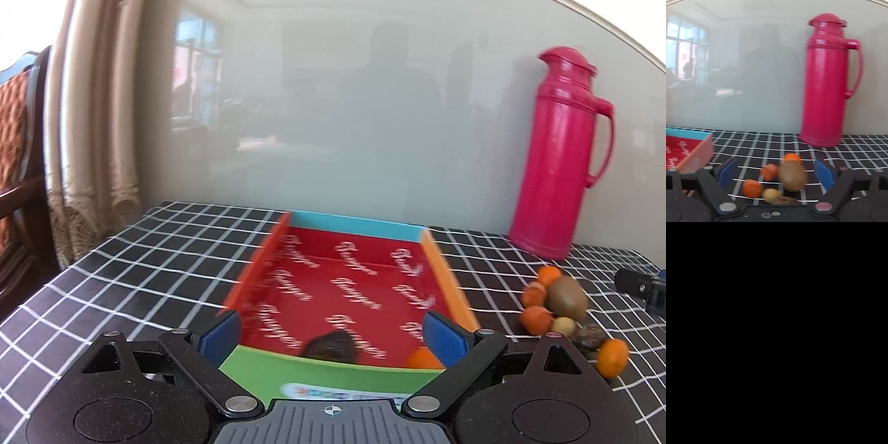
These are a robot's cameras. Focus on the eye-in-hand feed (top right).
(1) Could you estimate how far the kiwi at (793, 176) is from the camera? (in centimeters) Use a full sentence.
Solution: The z-distance from the camera to the kiwi at (793, 176) is 25.4 centimeters.
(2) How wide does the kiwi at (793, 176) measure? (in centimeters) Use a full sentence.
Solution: The real width of the kiwi at (793, 176) is roughly 4.9 centimeters.
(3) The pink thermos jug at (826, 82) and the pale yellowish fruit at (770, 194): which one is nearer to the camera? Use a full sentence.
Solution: Comparing the pink thermos jug at (826, 82) with the pale yellowish fruit at (770, 194), the nearer to the camera is the pale yellowish fruit.
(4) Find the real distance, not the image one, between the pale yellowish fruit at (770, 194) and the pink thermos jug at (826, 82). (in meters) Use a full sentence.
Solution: Measured in 3D, the distance from the pale yellowish fruit at (770, 194) to the pink thermos jug at (826, 82) is 0.309 meters.
